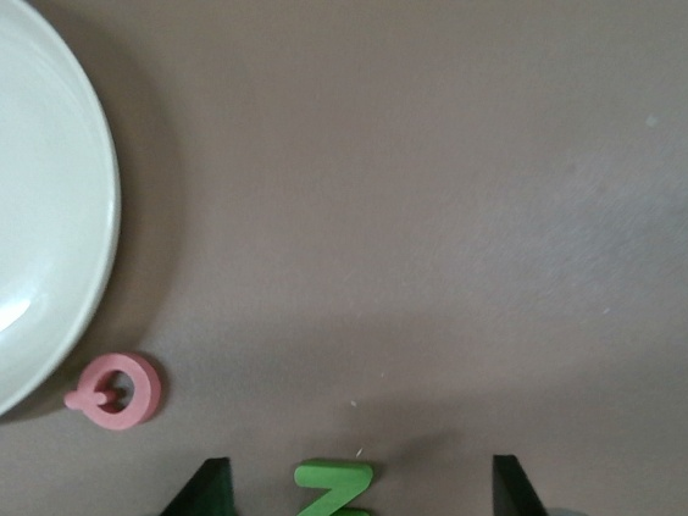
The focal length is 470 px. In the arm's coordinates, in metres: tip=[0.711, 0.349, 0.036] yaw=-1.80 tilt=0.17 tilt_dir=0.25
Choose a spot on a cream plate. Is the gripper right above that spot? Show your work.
Cream plate: at (57, 161)
Spot straight below the gripper: (373, 439)
Gap right in the image: about -0.137 m
Gap up in the image: about 0.122 m
Image right, in the arm's axes = (cos(yaw), sin(yaw)) = (cos(-1.80), sin(-1.80)) = (-0.227, -0.974)
Image up, in the arm's axes = (-sin(yaw), cos(yaw)) = (0.974, -0.227)
Move = gap right * image right + gap up * image up = -0.137 * (-0.227, -0.974) + 0.122 * (0.974, -0.227) = (0.150, 0.106) m
Goal = tip + move = (0.711, 0.349) + (0.150, 0.106) = (0.861, 0.455) m
Length of the move = sqrt(0.150^2 + 0.106^2) = 0.184 m
Lined up (within 0.02 m)? 0.184 >= 0.02, so no
